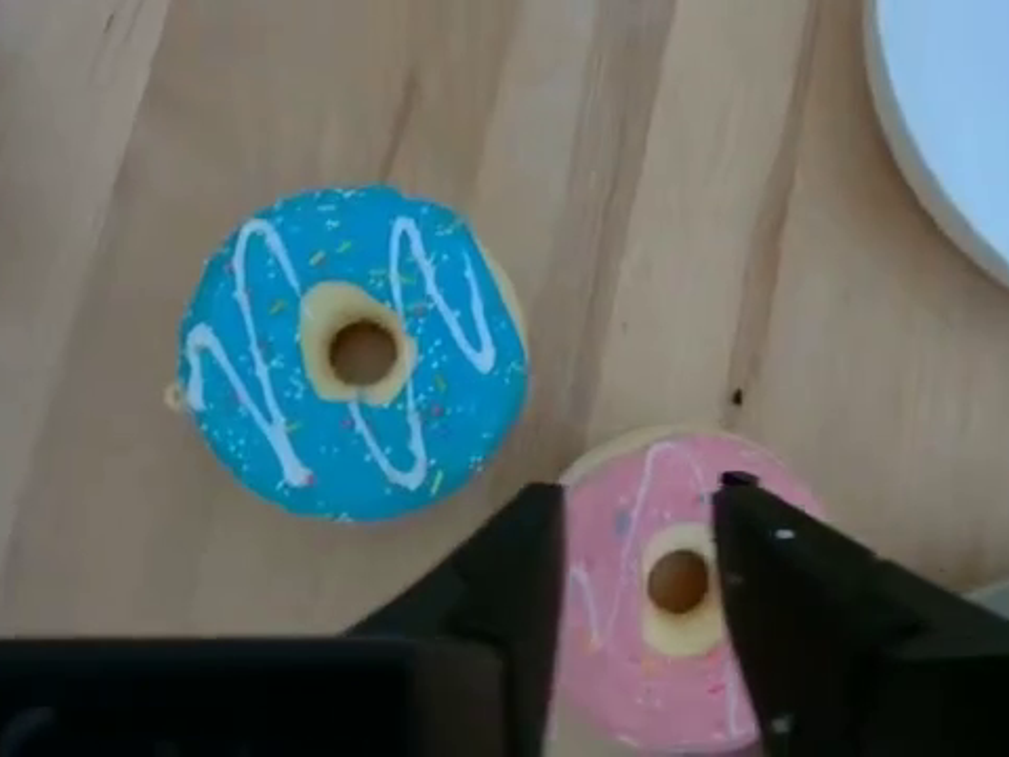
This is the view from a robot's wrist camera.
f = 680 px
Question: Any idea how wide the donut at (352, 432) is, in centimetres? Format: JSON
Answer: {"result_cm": 7.7}

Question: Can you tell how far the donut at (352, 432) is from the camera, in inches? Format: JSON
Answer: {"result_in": 6.2}

